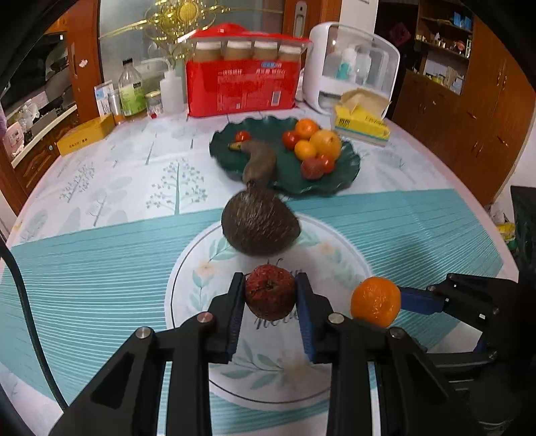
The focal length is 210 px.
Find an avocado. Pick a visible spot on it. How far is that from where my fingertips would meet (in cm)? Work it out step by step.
Where the fingertips would meet: at (266, 281), depth ≈ 13.1 cm
Avocado: at (259, 224), depth ≈ 15.9 cm
Forward = object depth - fingertip depth = 15.9 - 13.1 = 2.8 cm
Right of the fingertips ≈ -0.5 cm
Down from the fingertips ≈ -3.7 cm
Total distance = sqrt(forward^2 + right^2 + down^2) = sqrt(2.8^2 + (-0.5)^2 + (-3.7)^2) = 4.7 cm
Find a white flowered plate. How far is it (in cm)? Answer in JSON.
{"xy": [270, 374], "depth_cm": 13.1}
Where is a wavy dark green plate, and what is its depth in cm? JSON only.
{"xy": [268, 129], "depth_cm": 37.0}
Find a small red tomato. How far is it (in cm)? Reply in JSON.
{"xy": [291, 137], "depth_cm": 30.9}
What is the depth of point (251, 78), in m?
0.39
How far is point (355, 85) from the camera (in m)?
0.41
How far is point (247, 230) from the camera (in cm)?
15.6
